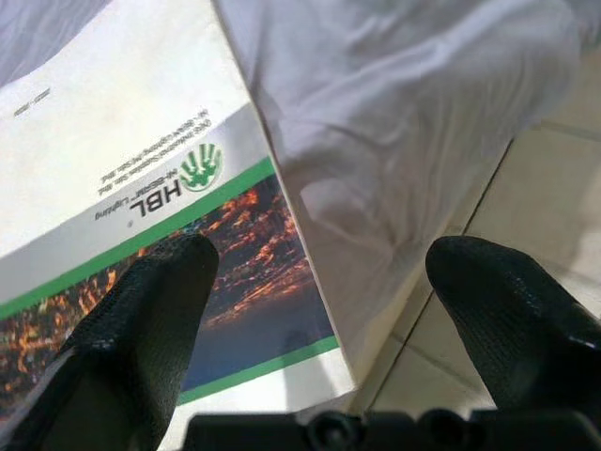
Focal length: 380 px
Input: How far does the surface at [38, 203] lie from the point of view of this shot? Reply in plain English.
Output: The estimated depth of the surface at [38, 203] from the camera is 9.2 in.
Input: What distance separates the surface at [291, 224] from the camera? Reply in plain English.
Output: Seen from the camera, the surface at [291, 224] lies at a depth of 6.6 in.
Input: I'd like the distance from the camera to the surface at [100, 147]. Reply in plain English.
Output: The distance between the lens and the surface at [100, 147] is 8.9 in.
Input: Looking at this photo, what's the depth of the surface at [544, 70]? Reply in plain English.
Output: From where the picture was taken, the surface at [544, 70] is about 10.1 in away.
